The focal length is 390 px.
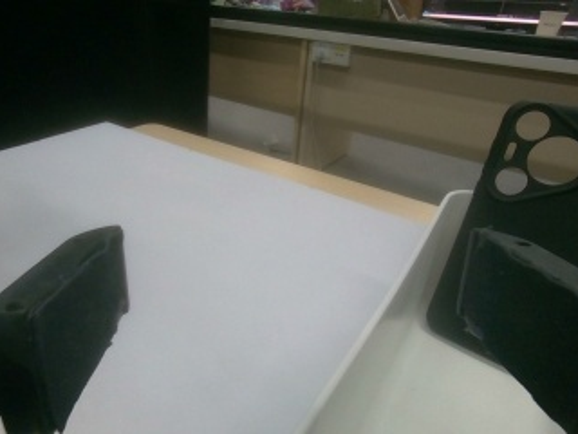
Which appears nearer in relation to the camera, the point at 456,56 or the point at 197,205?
the point at 197,205

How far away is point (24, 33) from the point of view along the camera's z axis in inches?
43.81

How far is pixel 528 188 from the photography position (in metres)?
0.25

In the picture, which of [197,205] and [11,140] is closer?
[197,205]

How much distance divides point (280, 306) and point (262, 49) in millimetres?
1710

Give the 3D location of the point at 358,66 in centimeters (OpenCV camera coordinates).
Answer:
(27.9, -61.3, 162.2)

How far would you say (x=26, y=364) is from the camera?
0.05m

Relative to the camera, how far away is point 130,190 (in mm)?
437

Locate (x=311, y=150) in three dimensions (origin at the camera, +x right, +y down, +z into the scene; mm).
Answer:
(107, -323, 1942)

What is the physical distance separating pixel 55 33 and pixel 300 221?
1247mm

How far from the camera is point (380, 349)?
7.58 inches

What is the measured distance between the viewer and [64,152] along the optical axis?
1.680 feet

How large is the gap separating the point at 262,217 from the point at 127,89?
1.35m

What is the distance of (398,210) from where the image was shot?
0.49 m

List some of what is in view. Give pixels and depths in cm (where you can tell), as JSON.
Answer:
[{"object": "bin", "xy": [378, 360]}, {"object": "phone case", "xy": [560, 190], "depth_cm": 24.5}]

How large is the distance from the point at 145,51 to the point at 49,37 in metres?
0.35

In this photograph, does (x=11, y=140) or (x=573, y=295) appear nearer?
(x=573, y=295)

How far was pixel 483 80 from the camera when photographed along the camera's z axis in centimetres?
144.8
